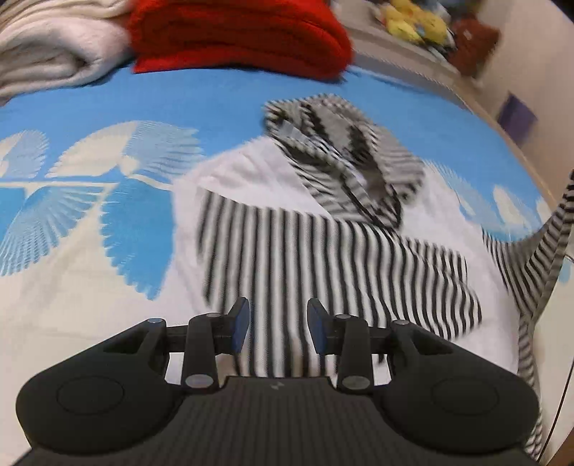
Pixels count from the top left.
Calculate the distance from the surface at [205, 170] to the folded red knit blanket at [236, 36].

41.3cm

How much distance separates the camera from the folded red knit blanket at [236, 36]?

48.7cm

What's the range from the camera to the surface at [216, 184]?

33.1cm

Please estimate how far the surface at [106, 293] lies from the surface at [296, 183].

27.2cm

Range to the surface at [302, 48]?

53.0cm

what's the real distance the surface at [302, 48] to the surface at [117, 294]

64.1cm

